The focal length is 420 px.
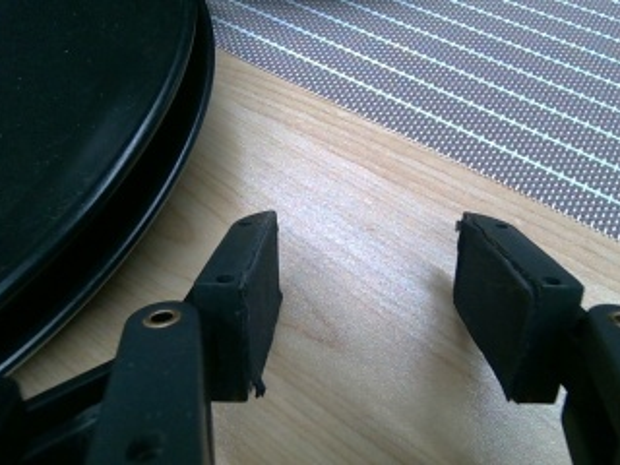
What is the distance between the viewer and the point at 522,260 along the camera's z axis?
70 mm

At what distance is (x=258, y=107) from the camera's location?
142mm

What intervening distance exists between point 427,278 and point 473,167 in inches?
1.60

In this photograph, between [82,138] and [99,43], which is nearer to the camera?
[82,138]

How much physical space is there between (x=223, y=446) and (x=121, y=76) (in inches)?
3.86

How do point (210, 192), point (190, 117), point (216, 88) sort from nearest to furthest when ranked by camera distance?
point (190, 117) → point (210, 192) → point (216, 88)

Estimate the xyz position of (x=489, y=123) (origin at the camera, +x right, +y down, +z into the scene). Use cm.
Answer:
(5.9, -3.6, 13.4)

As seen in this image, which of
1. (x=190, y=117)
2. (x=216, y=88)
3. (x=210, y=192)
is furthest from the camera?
(x=216, y=88)

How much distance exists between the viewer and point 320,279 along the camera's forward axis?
0.361 ft

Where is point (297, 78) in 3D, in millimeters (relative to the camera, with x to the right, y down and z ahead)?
(-4, -54, 148)

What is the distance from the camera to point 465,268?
8.7 cm

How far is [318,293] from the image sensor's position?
108mm

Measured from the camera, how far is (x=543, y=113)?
135 millimetres

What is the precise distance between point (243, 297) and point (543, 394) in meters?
0.053

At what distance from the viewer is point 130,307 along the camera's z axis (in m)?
0.109

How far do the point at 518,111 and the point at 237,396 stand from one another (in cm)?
12.4

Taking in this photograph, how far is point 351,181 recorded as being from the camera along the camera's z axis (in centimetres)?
12.5

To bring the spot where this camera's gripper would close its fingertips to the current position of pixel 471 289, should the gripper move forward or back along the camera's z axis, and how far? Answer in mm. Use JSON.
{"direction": "back", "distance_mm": 27}

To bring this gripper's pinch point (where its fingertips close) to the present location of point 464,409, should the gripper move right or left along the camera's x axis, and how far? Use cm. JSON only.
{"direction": "right", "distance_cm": 1.9}

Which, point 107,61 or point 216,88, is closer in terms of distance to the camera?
point 107,61

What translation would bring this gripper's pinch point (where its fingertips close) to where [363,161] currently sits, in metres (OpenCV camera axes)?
(0.001, -0.028, 0.017)

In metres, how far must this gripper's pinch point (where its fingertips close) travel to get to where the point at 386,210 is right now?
0.017

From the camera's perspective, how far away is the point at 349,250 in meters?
0.114

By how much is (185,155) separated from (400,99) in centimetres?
7.7

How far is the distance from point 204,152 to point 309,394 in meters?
0.079

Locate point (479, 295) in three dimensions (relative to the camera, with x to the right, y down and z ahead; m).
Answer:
(0.034, 0.012, 0.081)

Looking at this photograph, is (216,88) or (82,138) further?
(216,88)
